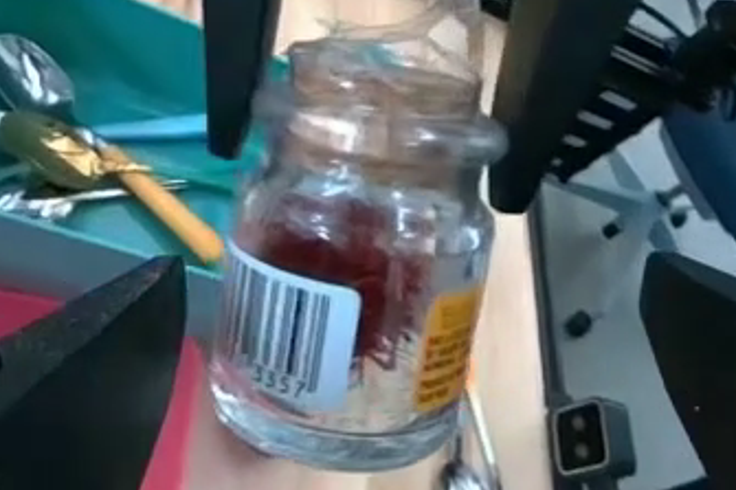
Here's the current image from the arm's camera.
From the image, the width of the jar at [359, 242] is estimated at 1.4 inches.
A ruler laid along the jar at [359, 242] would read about 2.2 inches.
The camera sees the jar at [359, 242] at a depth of 3.7 inches.
